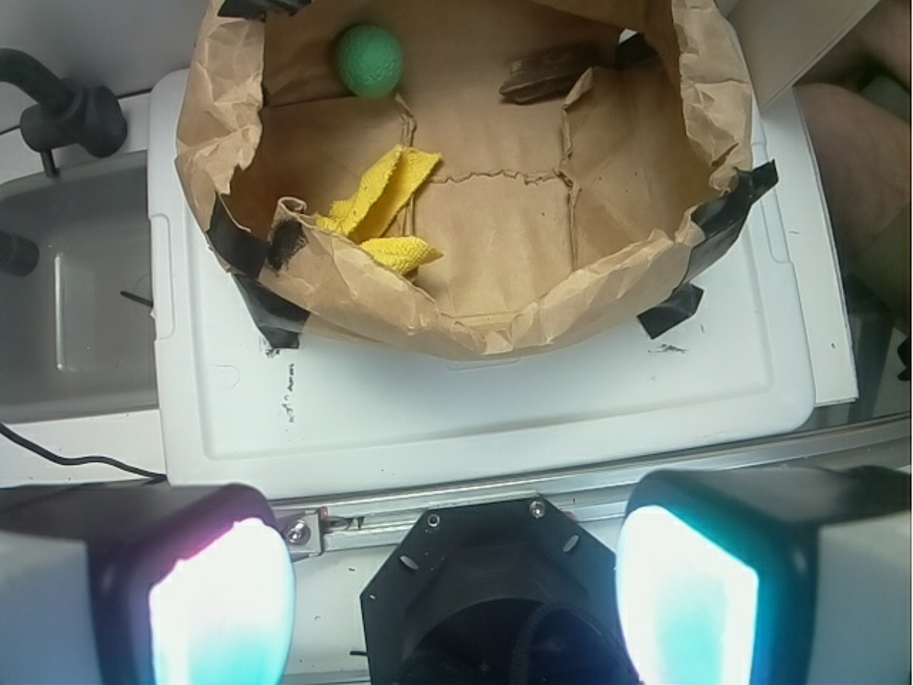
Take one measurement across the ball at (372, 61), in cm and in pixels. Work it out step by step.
Real size ≈ 4.1 cm
Edge pixels: (334, 61), (404, 61)
Apparent size = 404 − 334 = 70 px
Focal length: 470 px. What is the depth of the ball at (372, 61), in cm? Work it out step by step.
Distance = focal length × real size ÷ apparent size = 470 × 4.1 ÷ 70 = 27.5 cm
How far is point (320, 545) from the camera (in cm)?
28.3
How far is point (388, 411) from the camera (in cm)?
29.1
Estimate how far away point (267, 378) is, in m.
0.296
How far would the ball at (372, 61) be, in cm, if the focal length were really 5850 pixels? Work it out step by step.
Distance = focal length × real size ÷ apparent size = 5850 × 4.1 ÷ 70 = 342.6 cm
